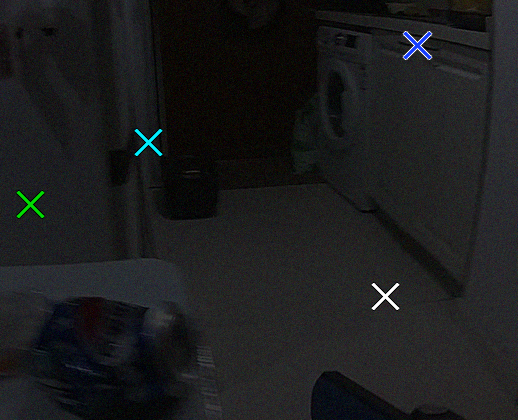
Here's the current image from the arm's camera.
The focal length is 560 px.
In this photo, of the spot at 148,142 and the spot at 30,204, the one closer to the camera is the spot at 30,204.
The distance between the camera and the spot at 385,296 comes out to 2.0 m.
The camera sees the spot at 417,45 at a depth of 2.0 m.
